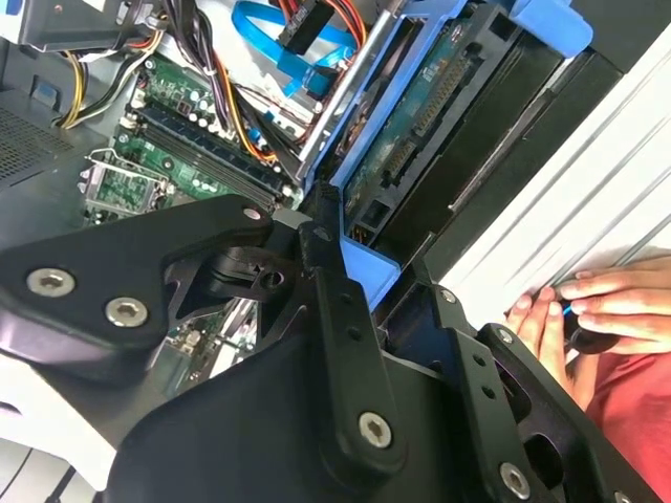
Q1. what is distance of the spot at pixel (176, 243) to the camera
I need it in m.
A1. Somewhere near 0.08 m.

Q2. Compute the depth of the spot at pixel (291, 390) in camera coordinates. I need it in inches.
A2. Roughly 3 in from the viewpoint.

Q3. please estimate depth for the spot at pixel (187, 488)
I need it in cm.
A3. Estimated at 5 cm.

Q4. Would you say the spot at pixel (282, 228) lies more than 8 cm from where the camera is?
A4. yes

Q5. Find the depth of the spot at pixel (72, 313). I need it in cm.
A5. Close to 6 cm.

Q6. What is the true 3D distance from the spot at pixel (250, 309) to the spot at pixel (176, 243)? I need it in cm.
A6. My estimate is 29 cm.

